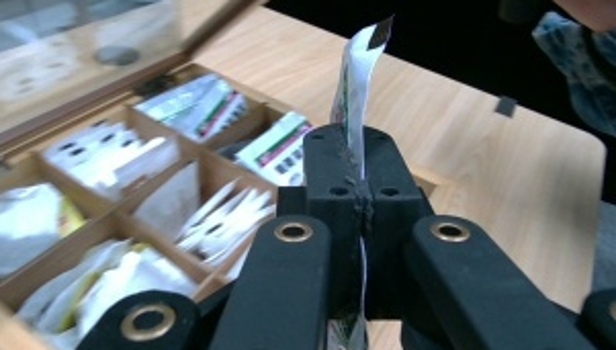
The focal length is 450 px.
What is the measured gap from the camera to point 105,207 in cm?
24.1

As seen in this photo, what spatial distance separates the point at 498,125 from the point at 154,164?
1.260ft

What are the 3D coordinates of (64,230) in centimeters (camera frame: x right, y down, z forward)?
(-13.2, 3.0, 24.1)

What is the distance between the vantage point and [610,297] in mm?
61

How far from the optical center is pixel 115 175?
0.259 metres

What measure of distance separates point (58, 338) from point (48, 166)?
0.372 feet

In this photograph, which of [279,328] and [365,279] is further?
[365,279]

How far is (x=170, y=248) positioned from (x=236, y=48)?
1.266 ft

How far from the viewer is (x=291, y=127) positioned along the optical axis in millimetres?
308

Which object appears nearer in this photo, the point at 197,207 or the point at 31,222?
the point at 31,222

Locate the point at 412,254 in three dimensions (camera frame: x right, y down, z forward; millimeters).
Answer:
(18, 14, 76)

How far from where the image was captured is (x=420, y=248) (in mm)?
73

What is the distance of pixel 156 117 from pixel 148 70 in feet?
0.125

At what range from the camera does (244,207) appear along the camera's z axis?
0.255 metres

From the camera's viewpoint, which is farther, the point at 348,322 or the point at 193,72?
the point at 193,72

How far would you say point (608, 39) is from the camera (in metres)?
0.290

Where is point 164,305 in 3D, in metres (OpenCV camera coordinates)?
(-0.020, 0.018, 0.062)

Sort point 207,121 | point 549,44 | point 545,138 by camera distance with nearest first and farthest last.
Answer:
1. point 207,121
2. point 549,44
3. point 545,138

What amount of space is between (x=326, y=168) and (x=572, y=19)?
32.0cm

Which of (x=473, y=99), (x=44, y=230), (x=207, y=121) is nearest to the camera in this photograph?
(x=44, y=230)

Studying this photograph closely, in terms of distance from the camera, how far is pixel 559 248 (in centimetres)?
36.6

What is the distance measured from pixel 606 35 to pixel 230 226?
273mm

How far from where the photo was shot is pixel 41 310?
197mm
